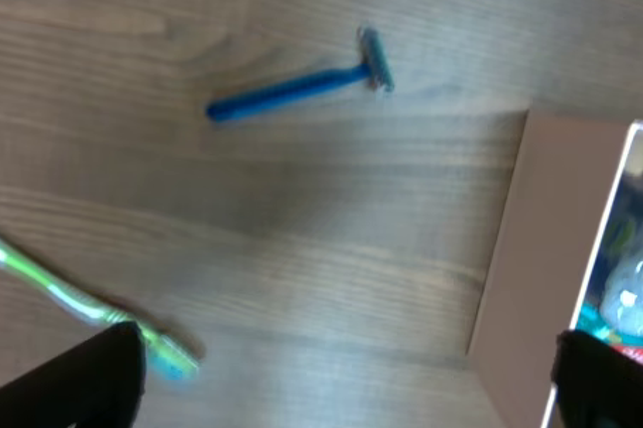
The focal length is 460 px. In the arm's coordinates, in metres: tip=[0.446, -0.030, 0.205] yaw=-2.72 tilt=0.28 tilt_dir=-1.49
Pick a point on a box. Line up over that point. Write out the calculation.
Box: at (575, 151)
Going straight down, the gripper lands at: (322, 173)
Gap right in the image ≈ 0.129 m
Gap up in the image ≈ 0.023 m
Image right, in the arm's axes = (cos(yaw), sin(yaw)) = (cos(-2.72), sin(-2.72)) = (-0.912, -0.409)
Image up, in the arm's axes = (-sin(yaw), cos(yaw)) = (0.409, -0.912)
Move = gap right × image right + gap up × image up = 0.129 × (-0.912, -0.409) + 0.023 × (0.409, -0.912) = (-0.108, -0.074) m
New position = tip + move = (0.446, -0.030) + (-0.108, -0.074) = (0.338, -0.104) m
Length of the move = √((-0.108)² + (-0.074)²) = 0.131 m
Already lined up (within 0.02 m)? 0.131 ≥ 0.02, so no
